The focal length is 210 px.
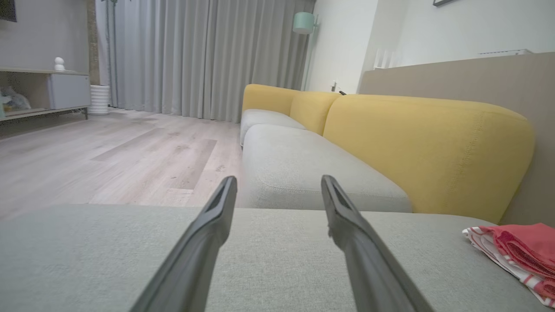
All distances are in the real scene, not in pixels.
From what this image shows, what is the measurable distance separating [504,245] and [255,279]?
398 millimetres

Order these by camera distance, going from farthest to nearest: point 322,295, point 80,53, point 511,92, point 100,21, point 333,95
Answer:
point 100,21, point 80,53, point 333,95, point 511,92, point 322,295

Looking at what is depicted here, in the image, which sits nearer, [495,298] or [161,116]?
[495,298]

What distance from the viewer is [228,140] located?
2367 millimetres

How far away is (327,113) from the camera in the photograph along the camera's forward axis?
1.681 m

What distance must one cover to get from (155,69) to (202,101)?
80.4cm

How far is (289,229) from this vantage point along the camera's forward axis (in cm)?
35.4

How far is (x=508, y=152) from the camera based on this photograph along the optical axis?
0.610 meters

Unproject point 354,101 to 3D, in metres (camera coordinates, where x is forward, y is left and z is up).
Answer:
(1.323, -0.483, 0.402)

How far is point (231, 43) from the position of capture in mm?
3201

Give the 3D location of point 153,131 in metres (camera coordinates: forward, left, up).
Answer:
(2.227, 1.317, 0.358)

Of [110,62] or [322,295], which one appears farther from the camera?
[110,62]

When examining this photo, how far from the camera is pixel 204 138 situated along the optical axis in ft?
7.577

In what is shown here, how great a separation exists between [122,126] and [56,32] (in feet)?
3.831

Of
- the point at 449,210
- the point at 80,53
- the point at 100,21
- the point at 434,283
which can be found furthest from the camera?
the point at 100,21

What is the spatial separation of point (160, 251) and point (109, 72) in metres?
3.923

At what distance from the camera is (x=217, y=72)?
329.9 cm

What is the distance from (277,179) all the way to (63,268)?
1.625ft

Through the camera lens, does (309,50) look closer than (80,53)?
No

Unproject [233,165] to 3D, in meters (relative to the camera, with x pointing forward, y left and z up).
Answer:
(1.648, 0.341, -0.001)

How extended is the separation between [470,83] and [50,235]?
1396 millimetres

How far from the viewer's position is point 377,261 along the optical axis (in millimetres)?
62

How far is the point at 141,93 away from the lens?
3.206m
